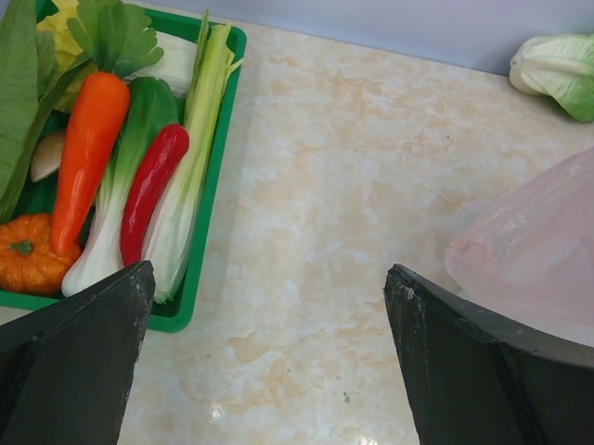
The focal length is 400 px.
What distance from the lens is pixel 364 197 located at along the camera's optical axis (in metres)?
0.49

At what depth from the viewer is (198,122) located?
0.40 m

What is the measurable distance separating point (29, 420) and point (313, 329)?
1.160 ft

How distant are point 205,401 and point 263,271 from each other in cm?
13.8

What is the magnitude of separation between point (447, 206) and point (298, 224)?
197 mm

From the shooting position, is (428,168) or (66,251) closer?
(66,251)

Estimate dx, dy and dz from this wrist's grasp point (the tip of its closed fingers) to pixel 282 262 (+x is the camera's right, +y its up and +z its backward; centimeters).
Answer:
(-0.5, -2.4, -28.5)

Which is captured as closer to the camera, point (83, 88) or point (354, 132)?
point (83, 88)

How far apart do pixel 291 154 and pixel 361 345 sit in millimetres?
237

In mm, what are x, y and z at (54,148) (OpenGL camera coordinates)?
(-229, 70, -358)

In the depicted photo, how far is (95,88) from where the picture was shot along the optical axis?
1.152 ft

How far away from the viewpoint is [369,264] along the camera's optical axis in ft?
1.50

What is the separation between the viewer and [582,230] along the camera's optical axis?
271 millimetres

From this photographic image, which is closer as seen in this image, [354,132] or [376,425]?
[376,425]

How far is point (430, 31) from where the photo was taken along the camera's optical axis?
0.60m

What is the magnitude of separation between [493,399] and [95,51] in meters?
0.41

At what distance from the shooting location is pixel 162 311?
0.35 meters

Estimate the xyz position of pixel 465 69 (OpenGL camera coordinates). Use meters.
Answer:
(0.258, 0.237, -0.638)

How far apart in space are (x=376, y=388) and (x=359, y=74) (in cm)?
41.9

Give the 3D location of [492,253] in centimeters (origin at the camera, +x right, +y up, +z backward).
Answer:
(14.6, -2.3, -31.3)

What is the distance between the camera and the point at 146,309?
13.9 cm

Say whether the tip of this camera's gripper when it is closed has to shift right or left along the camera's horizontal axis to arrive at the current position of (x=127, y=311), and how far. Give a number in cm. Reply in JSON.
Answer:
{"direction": "left", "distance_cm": 4.1}

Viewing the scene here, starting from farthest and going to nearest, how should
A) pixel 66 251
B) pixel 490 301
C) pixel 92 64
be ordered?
pixel 92 64, pixel 66 251, pixel 490 301

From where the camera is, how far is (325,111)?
53.9 cm

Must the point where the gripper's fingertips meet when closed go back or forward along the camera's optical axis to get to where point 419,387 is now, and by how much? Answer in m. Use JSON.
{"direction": "back", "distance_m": 0.031}

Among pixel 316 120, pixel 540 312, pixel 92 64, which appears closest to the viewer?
pixel 540 312

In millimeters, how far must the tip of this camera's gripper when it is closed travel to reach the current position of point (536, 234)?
244
